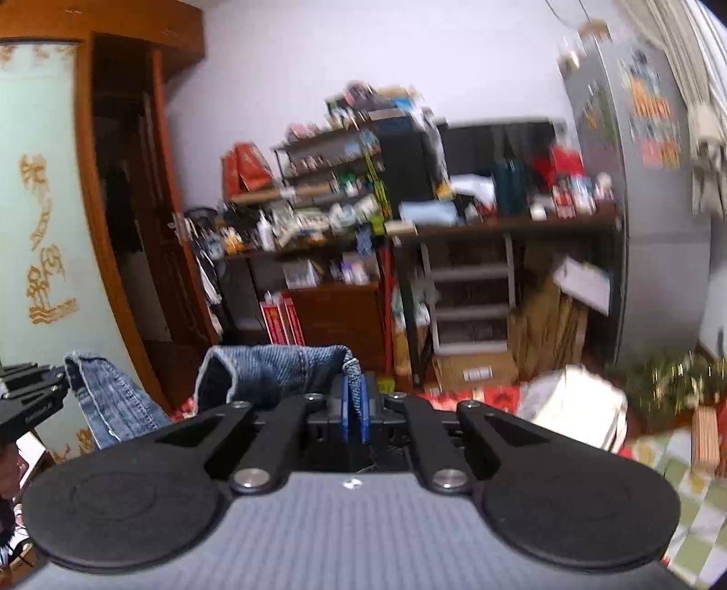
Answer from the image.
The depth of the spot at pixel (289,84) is 175 cm.
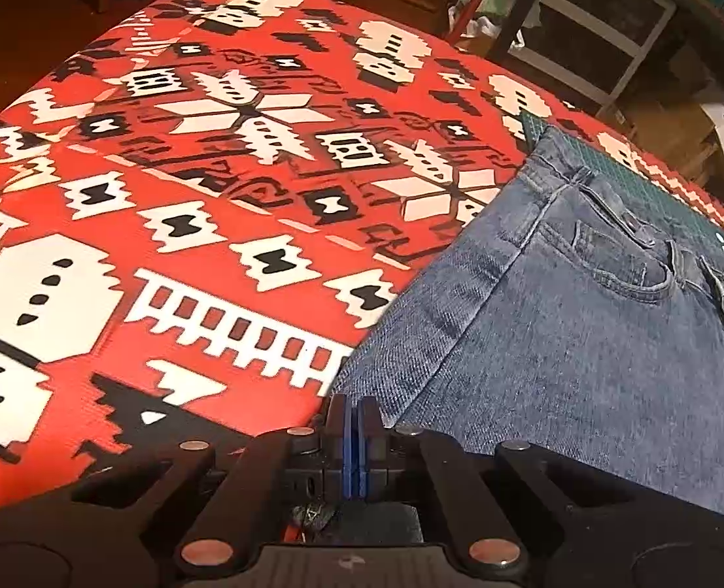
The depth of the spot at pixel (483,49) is 114 cm.
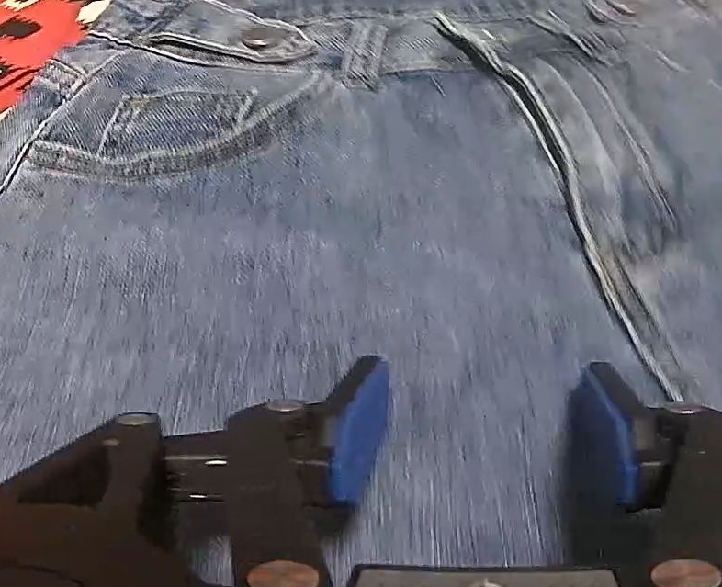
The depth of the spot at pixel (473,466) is 15 cm.
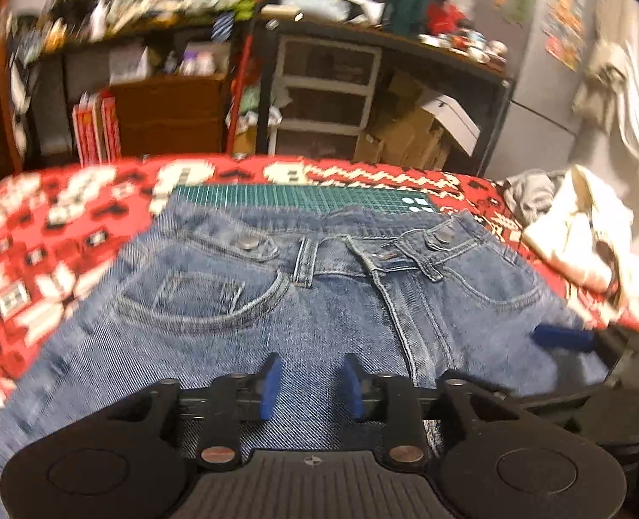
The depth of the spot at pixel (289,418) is 14 cm.
